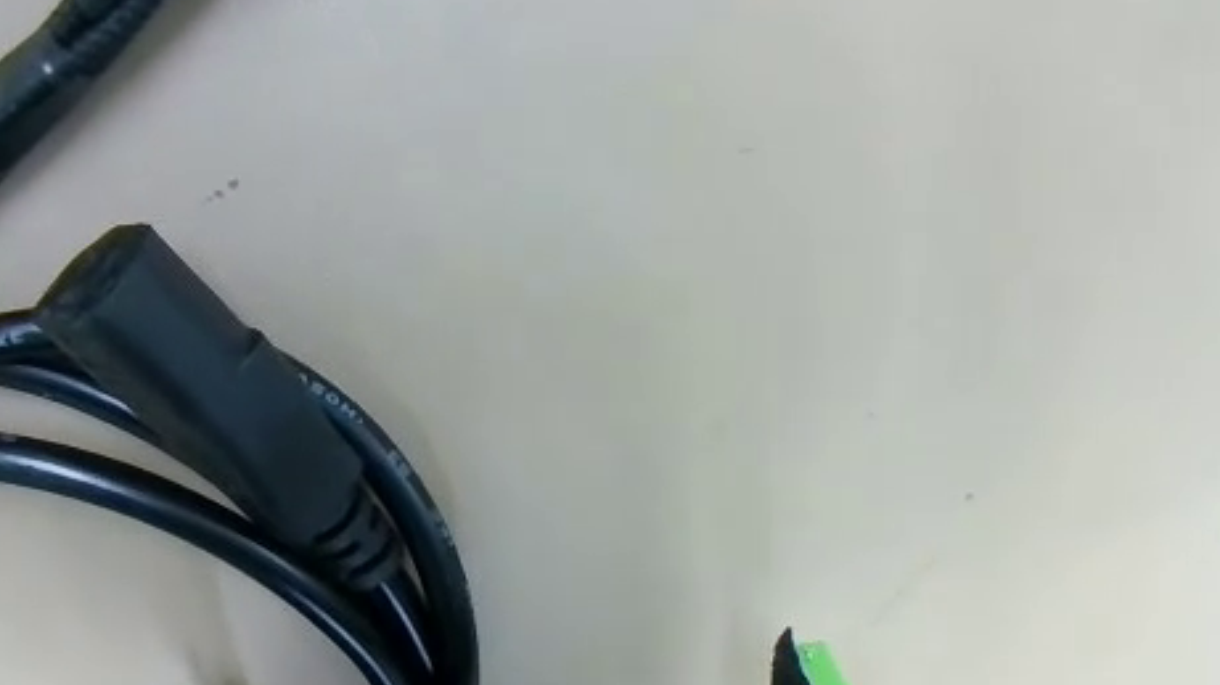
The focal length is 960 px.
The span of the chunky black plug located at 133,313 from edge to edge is 17 millimeters.
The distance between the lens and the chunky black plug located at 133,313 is 99 millimeters.
